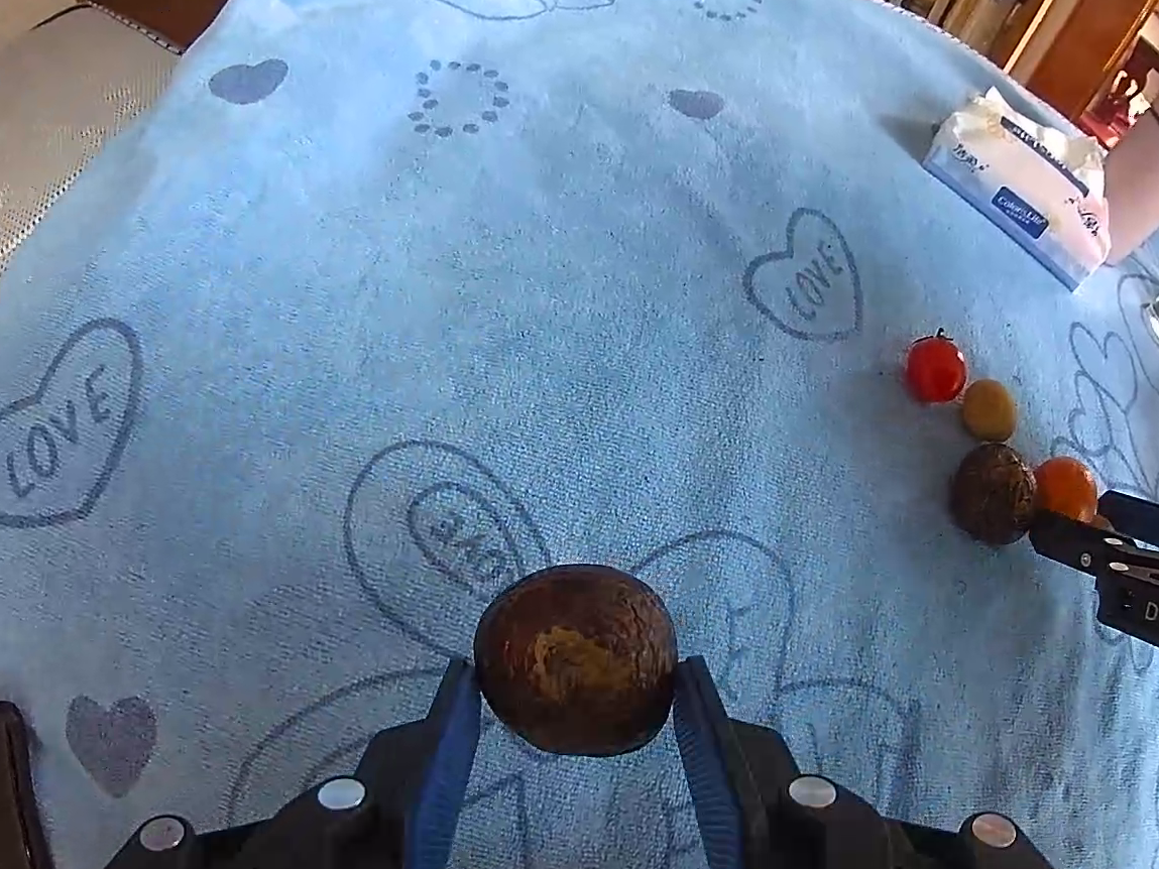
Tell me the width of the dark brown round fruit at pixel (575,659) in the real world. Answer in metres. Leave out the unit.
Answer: 0.039
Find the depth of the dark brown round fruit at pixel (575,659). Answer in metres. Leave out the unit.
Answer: 0.111
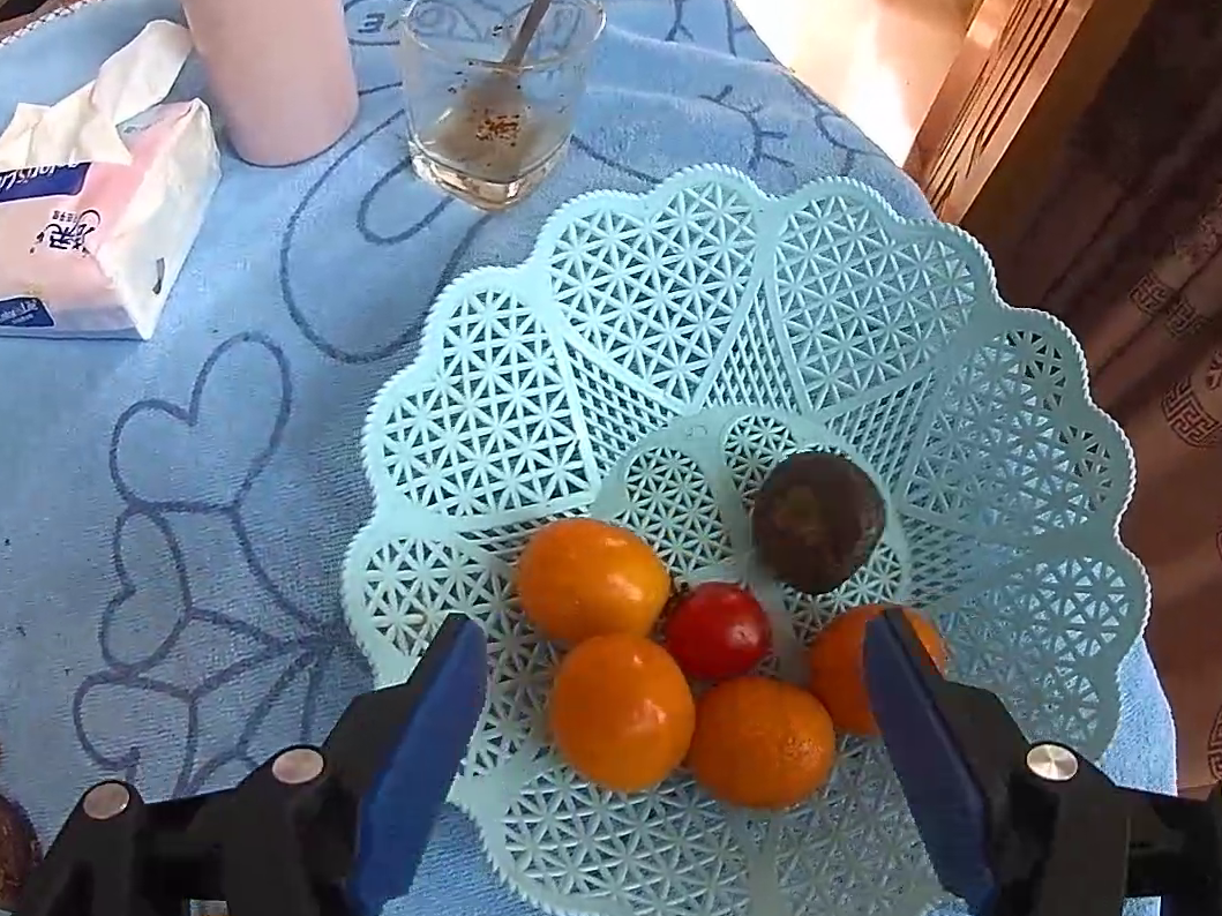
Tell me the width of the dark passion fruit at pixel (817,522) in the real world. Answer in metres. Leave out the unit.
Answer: 0.037
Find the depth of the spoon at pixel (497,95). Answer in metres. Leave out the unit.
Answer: 0.211
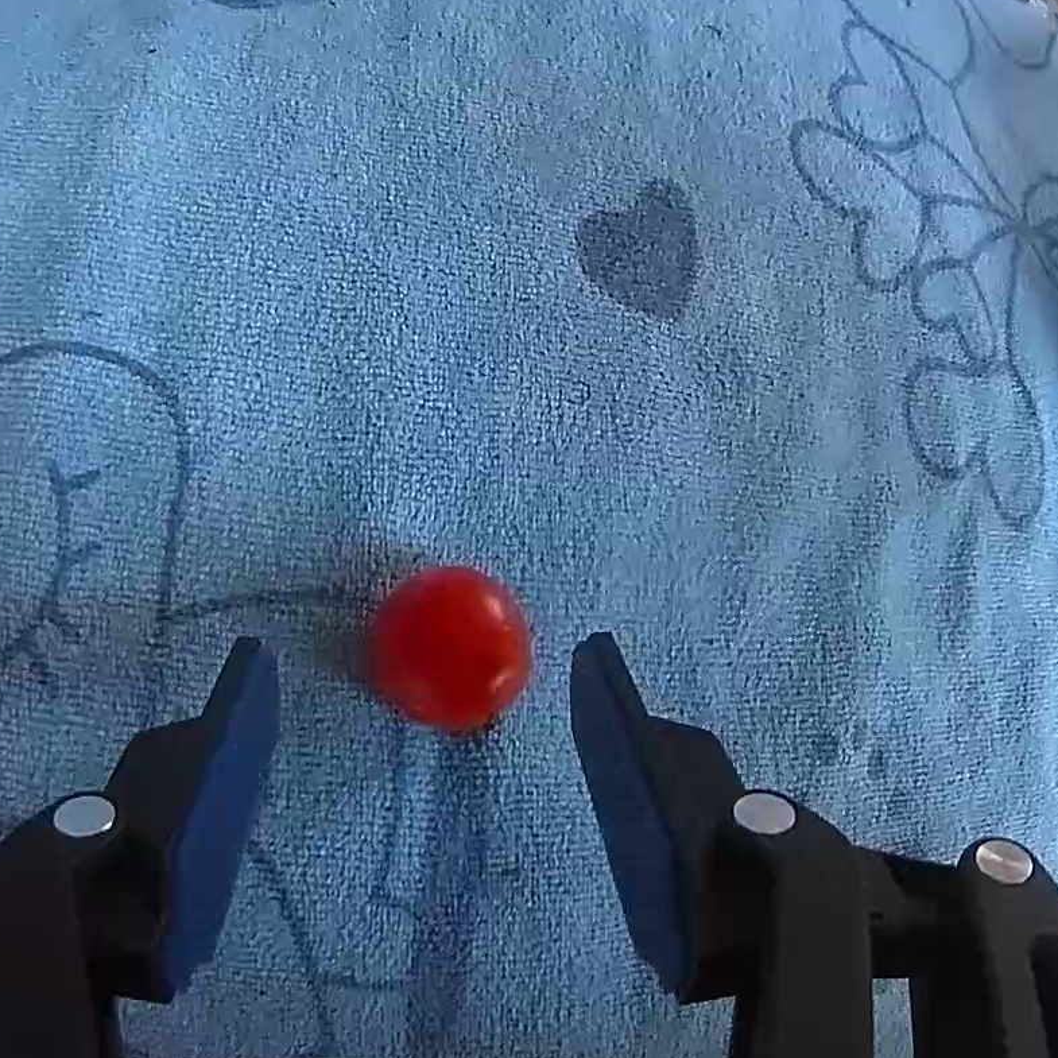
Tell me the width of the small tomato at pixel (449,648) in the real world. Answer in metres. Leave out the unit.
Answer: 0.028
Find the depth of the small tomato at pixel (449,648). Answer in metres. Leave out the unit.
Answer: 0.130
